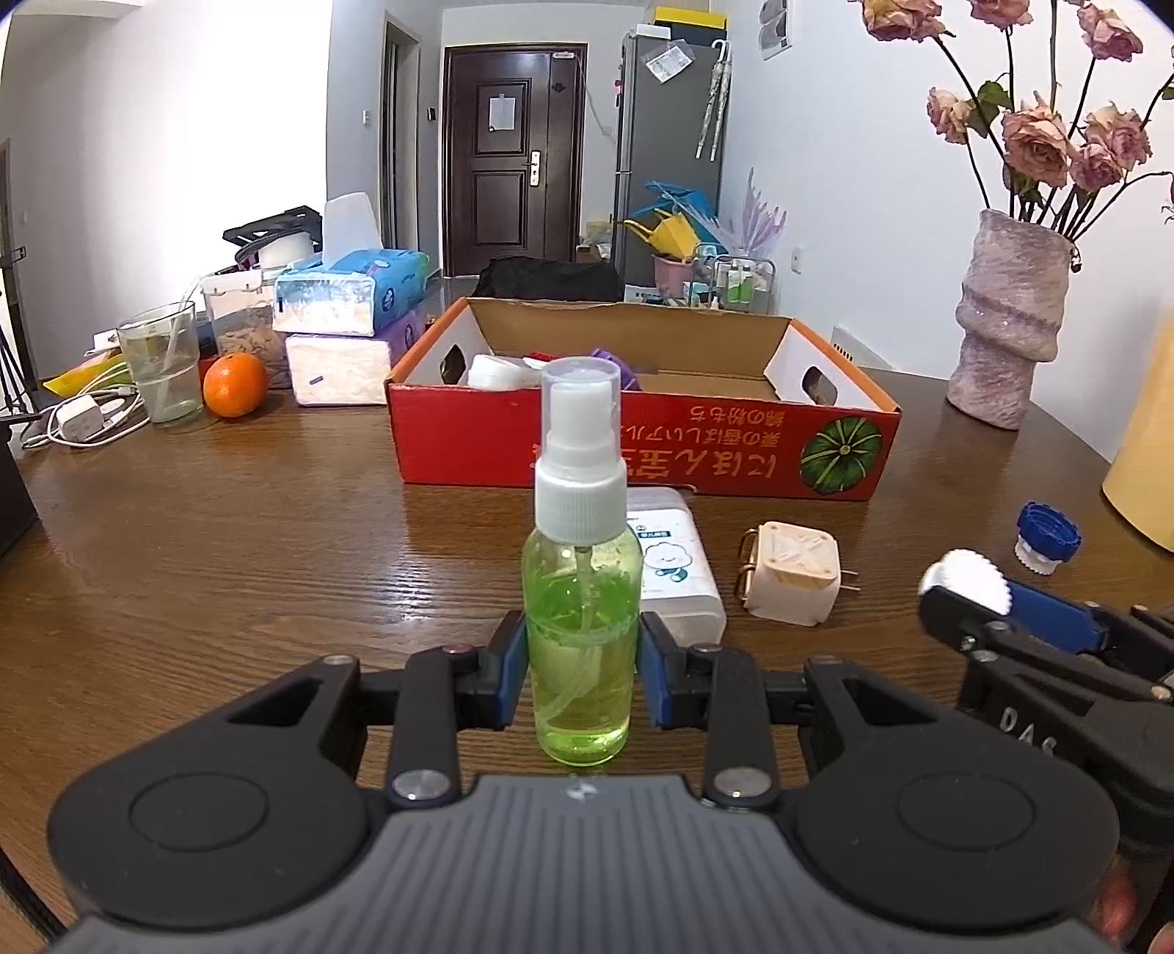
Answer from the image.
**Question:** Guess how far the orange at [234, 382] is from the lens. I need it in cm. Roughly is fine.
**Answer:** About 40 centimetres.

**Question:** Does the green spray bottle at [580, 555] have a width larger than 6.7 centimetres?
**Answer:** No

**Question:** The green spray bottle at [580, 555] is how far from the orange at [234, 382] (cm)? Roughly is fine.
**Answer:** Straight line: 42 centimetres.

